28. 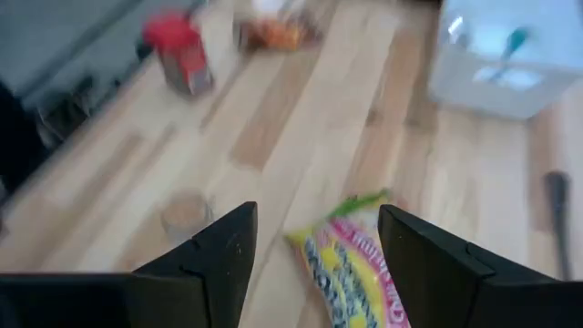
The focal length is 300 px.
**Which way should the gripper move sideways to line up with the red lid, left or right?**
left

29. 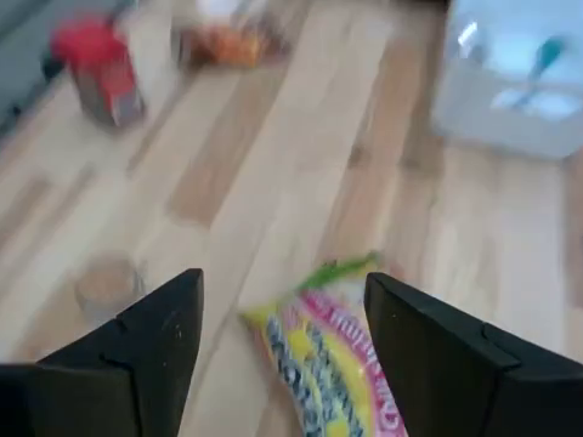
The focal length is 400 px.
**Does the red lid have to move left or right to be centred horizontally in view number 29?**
right

